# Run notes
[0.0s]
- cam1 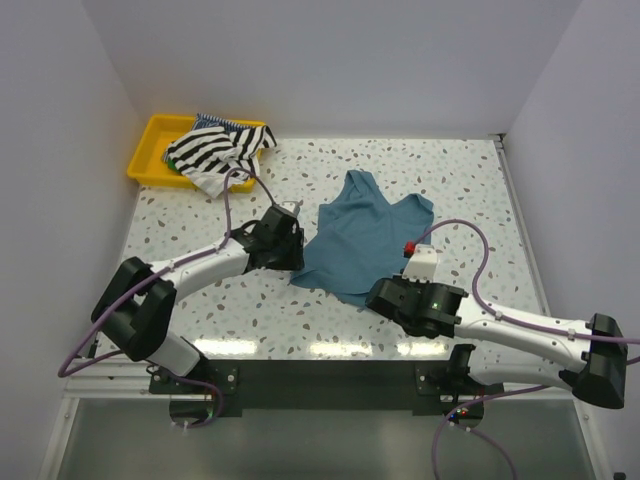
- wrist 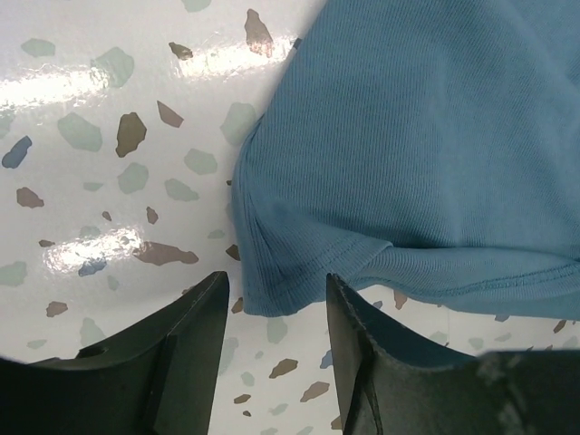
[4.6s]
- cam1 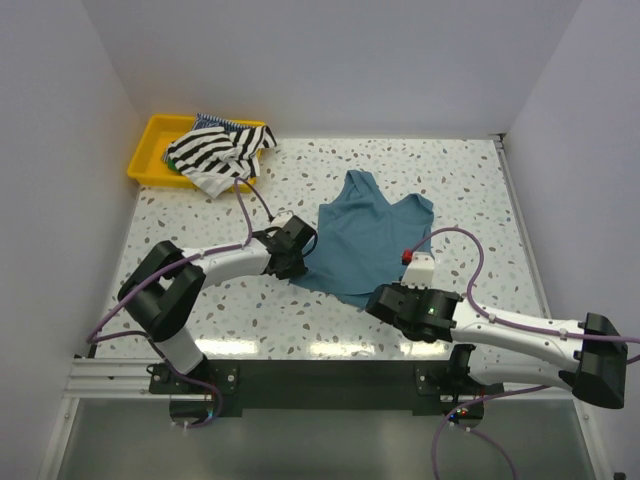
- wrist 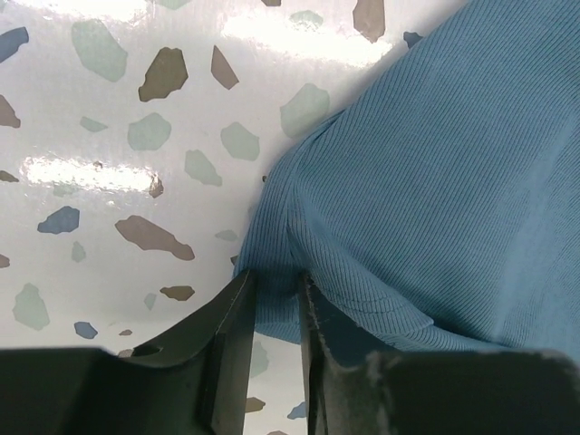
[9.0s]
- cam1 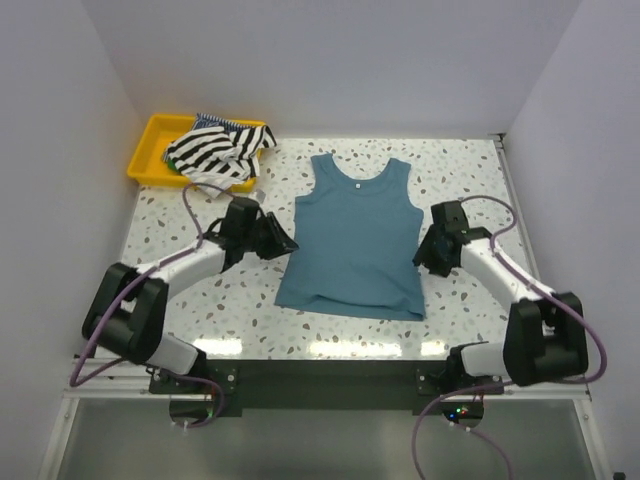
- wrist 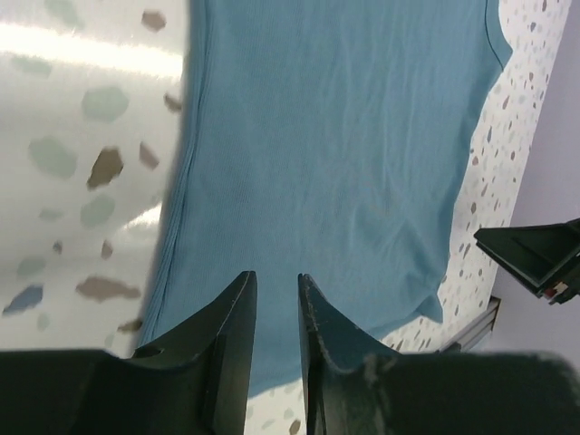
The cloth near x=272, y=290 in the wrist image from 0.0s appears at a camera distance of 17cm.
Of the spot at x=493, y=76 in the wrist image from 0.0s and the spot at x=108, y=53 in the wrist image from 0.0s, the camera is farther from the spot at x=493, y=76 in the wrist image from 0.0s.
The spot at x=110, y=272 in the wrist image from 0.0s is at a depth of 17cm.
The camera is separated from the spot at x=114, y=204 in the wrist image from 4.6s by 13cm.
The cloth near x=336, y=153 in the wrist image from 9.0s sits 26cm from the camera.
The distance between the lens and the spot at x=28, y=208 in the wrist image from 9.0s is 14cm.
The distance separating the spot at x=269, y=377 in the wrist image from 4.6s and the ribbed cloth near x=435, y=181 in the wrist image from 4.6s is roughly 12cm.
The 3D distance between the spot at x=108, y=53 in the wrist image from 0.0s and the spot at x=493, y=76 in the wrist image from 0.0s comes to 19cm.
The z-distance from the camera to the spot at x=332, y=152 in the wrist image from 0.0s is 18cm.
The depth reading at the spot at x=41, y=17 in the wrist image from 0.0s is 14cm.
